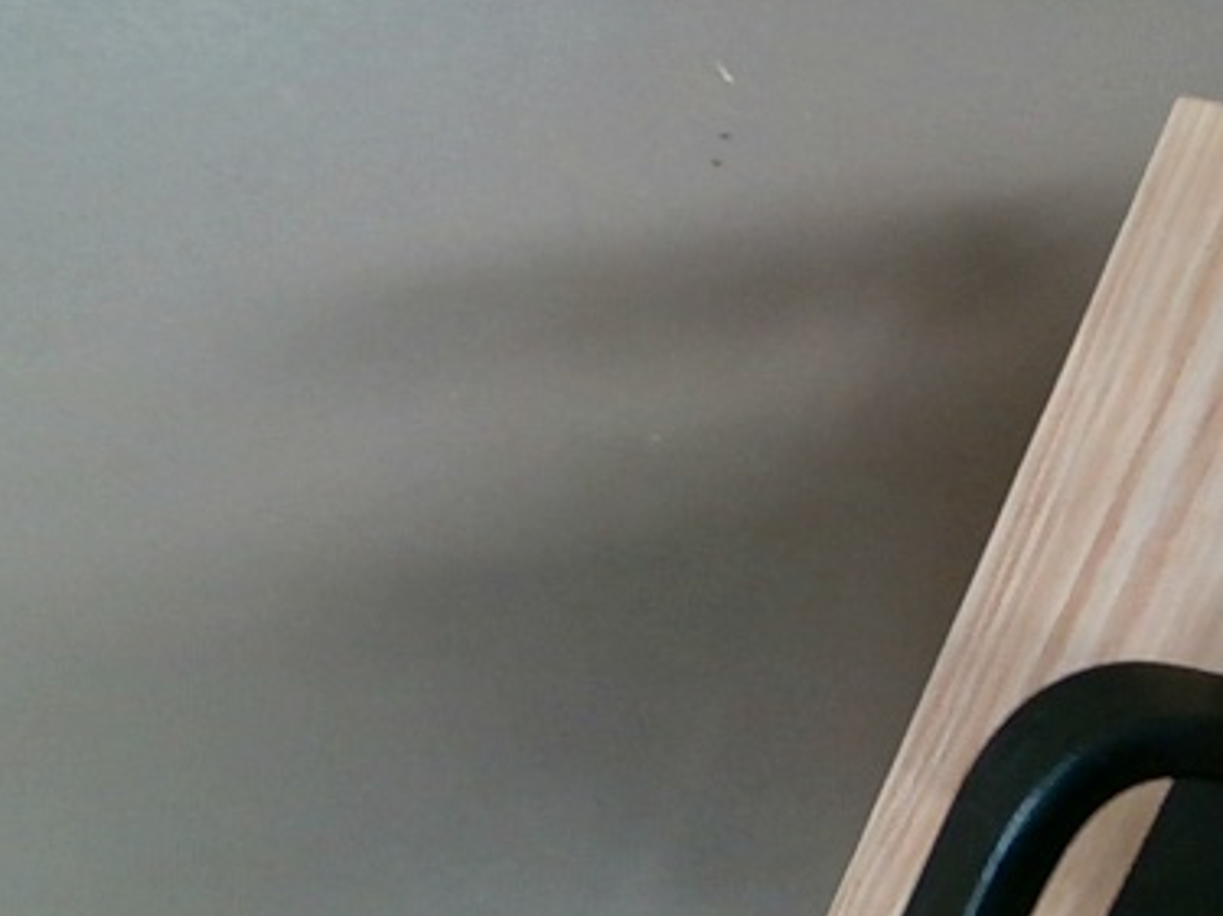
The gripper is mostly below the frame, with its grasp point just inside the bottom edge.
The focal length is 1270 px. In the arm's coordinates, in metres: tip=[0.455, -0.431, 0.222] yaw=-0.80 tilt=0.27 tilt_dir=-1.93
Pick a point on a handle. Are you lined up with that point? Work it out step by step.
Handle: pixel (1074, 770)
Spot straight below the gripper: (519, 380)
Offset right in the picture: about 0.050 m
Offset up in the picture: about 0.036 m (measured in the arm's xy plane; from this camera angle, the point appears below the landing spot)
Picture right, in the arm's axes = (cos(yaw), sin(yaw)) = (cos(-0.80), sin(-0.80)) = (0.697, -0.717)
Picture up, in the arm's axes = (-sin(yaw), cos(yaw)) = (0.717, 0.697)
Move = offset right * picture right + offset up * picture up = 0.050 * (0.697, -0.717) + 0.036 * (0.717, 0.697) = (0.061, -0.011) m
Goal = tip + move = (0.455, -0.431) + (0.061, -0.011) = (0.516, -0.442) m
Distance to move = sqrt(0.061^2 + (-0.011)^2) = 0.062 m
Lined up (within 0.02 m)? 0.062 >= 0.02, so no
